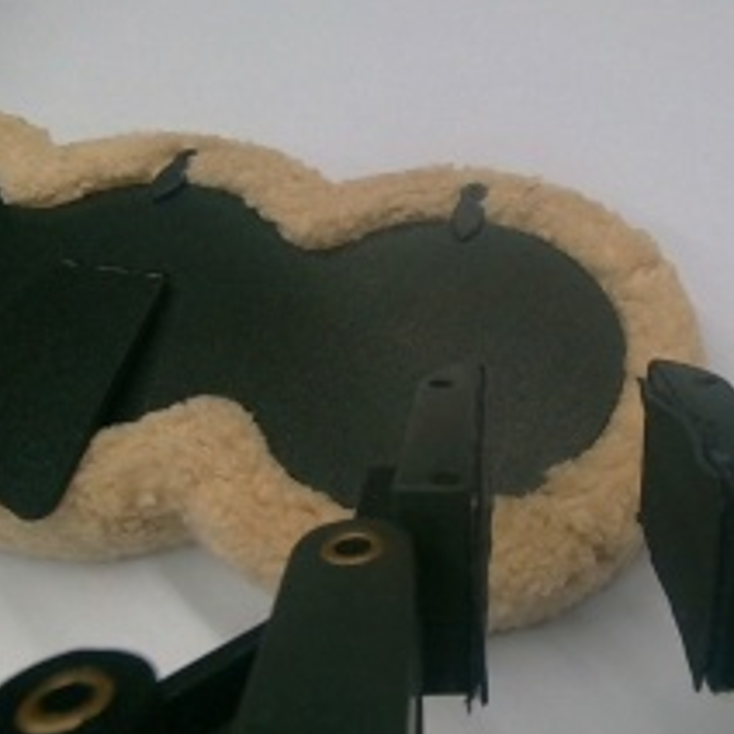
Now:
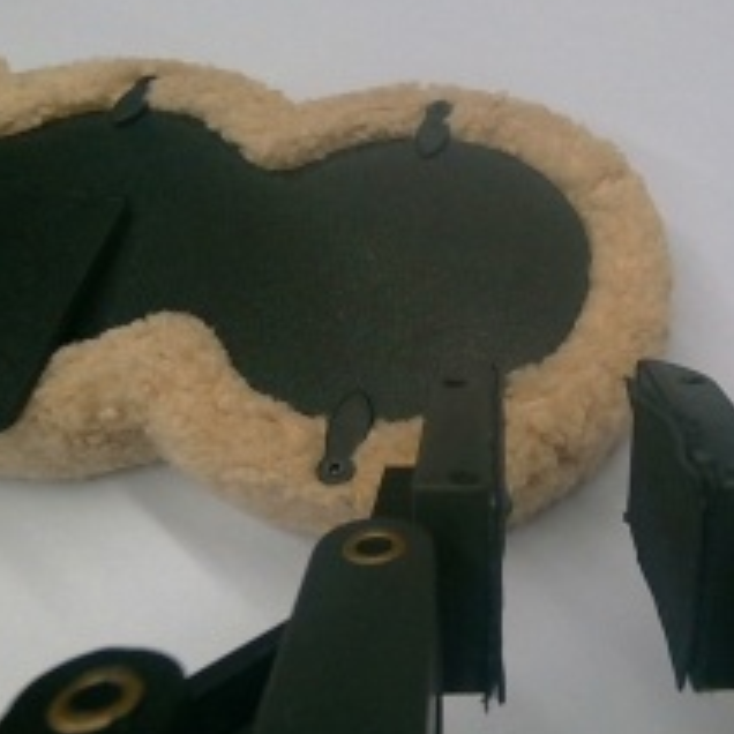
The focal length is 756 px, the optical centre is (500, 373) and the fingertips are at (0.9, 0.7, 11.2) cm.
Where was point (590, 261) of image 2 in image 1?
[625, 353]
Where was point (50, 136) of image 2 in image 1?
[90, 210]
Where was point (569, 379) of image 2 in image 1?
[607, 476]
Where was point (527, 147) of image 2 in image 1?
[562, 233]
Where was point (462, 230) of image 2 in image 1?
[500, 322]
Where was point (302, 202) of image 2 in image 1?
[340, 284]
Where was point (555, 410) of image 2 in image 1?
[594, 509]
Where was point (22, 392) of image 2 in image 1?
[62, 478]
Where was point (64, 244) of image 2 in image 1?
[105, 323]
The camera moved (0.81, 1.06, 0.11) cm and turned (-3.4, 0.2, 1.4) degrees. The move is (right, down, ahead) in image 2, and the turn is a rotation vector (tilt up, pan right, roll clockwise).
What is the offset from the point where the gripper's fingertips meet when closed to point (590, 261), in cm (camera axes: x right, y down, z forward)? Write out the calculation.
In image 1: (625, 353)
Lens distortion: small
With the camera's turn undone = (625, 353) rotated by (3.4, -0.2, -1.4) degrees = (622, 305)
Disparity in y = 305 − 261 = 44 px
Pixels from centre = 305 − 373 = -68 px
Depth = (focal length × move down − pixels from centre × move ahead) ÷ disparity = (756 × 1.06 − (-68) × 0.11) ÷ 44 = (801.36 − (-7.48)) ÷ 44 = 808.84 ÷ 44 = 18.4 cm
Right of the camera = (x − centre x) × depth ÷ focal length = (590 − 500) × 18.4 ÷ 756 = 2.2 cm
Down from the camera = (y − centre y) × depth ÷ focal length = (261 − 373) × 18.4 ÷ 756 = -2.7 cm
Offset = (right, down, depth) − fingertips = (2.2, -2.7, 18.4) − (0.9, 0.7, 11.2) = (1.3, -3.4, 7.2) cm
Would closing now pinch that exact spot? no
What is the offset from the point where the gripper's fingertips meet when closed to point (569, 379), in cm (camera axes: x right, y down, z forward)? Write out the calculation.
In image 1: (607, 476)
Lens distortion: small
With the camera's turn undone = (607, 476) rotated by (3.4, -0.2, -1.4) degrees = (606, 428)
Disparity in y = 428 − 379 = 49 px
Pixels from centre = 428 − 373 = 55 px
Depth = (focal length × move down − pixels from centre × move ahead) ÷ disparity = (756 × 1.06 − 55 × 0.11) ÷ 49 = (801.36 − 6.05) ÷ 49 = 795.31 ÷ 49 = 16.2 cm
Right of the camera = (x − centre x) × depth ÷ focal length = (569 − 500) × 16.2 ÷ 756 = 1.5 cm
Down from the camera = (y − centre y) × depth ÷ focal length = (379 − 373) × 16.2 ÷ 756 = 0.1 cm
Offset = (right, down, depth) − fingertips = (1.5, 0.1, 16.2) − (0.9, 0.7, 11.2) = (0.6, -0.6, 5.0) cm
Would closing now pinch that exact spot? no
